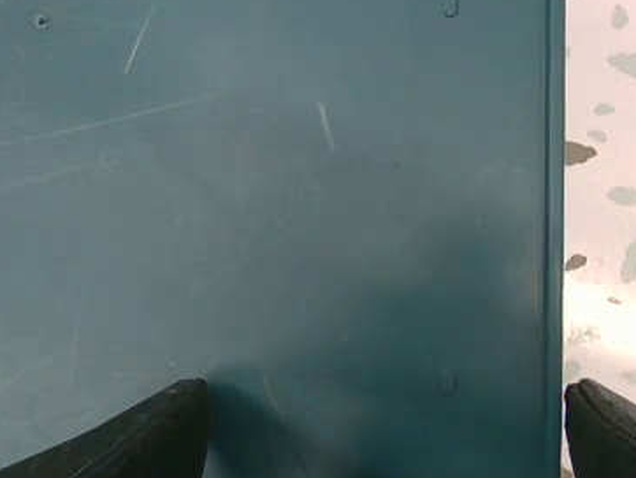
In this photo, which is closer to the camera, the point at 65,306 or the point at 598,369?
the point at 65,306

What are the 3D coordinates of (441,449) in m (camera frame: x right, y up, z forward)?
(0.026, -0.045, 0.142)

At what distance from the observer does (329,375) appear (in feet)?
0.487

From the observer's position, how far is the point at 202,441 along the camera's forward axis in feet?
0.466

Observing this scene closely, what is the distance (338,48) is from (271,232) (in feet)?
0.138

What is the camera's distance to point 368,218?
149 mm

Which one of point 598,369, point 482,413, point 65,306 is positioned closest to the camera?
point 482,413

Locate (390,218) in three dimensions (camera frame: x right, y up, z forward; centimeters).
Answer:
(1.6, 0.4, 14.8)

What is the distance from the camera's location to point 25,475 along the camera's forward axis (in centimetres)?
9.3

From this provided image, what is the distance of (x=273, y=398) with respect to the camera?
0.494 ft

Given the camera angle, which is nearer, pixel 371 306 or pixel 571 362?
pixel 371 306

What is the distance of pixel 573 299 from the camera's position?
0.951 ft

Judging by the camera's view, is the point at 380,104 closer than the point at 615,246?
Yes

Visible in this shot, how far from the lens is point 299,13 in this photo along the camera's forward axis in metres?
0.156

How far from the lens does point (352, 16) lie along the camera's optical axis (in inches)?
6.03

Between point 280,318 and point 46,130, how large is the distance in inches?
2.69

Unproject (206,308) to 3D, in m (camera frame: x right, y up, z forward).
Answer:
(-0.024, -0.016, 0.155)

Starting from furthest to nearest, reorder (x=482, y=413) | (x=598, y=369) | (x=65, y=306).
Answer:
1. (x=598, y=369)
2. (x=65, y=306)
3. (x=482, y=413)

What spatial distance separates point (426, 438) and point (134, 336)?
6.9 cm

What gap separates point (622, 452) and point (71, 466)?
83 millimetres

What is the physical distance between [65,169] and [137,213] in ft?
0.065

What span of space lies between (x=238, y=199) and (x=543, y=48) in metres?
0.072

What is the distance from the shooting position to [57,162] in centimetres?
16.4
